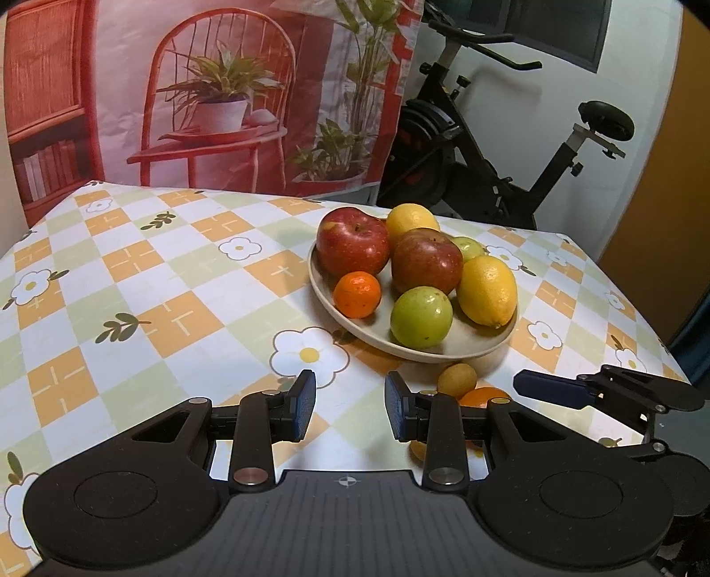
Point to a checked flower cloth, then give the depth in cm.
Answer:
(133, 284), 25.4 cm

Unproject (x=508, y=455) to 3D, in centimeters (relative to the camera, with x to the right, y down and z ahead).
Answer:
(3.7, 3.5, 6.3)

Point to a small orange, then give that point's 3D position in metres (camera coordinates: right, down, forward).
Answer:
[357, 295], at (0.007, -0.003, 0.248)

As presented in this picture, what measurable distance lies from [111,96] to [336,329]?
685 millimetres

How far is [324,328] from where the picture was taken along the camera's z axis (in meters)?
0.26

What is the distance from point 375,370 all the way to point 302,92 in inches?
34.62

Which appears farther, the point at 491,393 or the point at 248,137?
the point at 248,137

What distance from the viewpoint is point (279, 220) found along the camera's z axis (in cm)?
37.5

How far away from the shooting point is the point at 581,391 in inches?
6.29

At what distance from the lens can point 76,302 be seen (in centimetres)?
22.3

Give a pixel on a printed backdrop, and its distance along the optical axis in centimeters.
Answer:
(222, 89), 64.5 centimeters

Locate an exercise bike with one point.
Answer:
[494,189]

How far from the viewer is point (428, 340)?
0.23m

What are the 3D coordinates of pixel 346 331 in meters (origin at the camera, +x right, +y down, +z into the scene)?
(-0.001, 0.024, 0.259)

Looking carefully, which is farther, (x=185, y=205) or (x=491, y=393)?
(x=185, y=205)

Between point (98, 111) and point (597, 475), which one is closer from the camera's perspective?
point (597, 475)

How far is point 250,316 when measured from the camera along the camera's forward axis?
254 millimetres

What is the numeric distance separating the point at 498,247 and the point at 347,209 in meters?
0.26

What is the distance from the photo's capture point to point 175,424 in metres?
0.08

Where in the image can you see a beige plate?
(329,295)

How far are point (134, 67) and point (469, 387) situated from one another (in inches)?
31.35

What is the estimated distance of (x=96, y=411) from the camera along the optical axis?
0.16 metres
